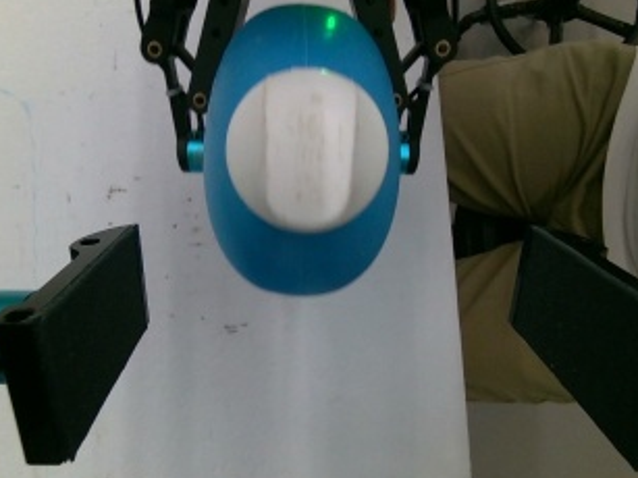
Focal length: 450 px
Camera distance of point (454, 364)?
0.327 m
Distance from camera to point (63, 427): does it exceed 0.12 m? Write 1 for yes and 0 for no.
0
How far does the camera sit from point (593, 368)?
0.084 m
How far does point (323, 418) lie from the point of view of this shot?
0.317 m
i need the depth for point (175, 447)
0.308 m
